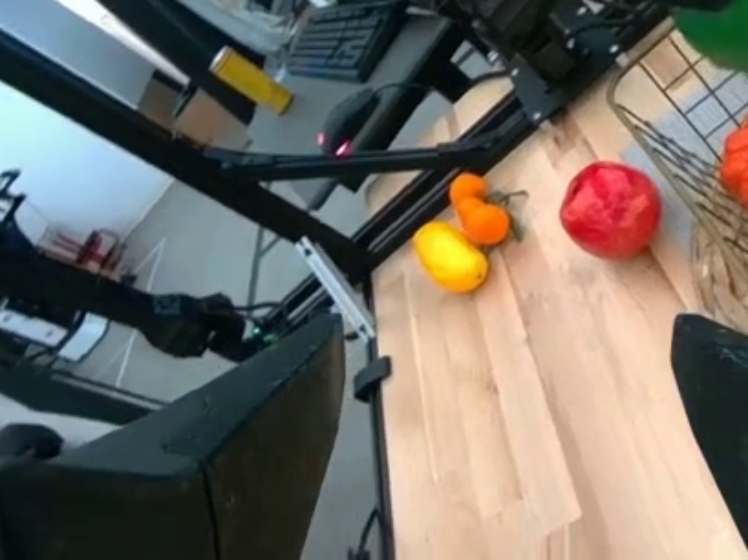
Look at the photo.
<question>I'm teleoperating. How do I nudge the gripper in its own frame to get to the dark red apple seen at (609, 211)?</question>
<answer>10.5 centimetres right, 8.9 centimetres down, 34.7 centimetres forward</answer>
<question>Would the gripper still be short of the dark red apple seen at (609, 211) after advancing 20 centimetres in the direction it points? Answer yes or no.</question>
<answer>Yes</answer>
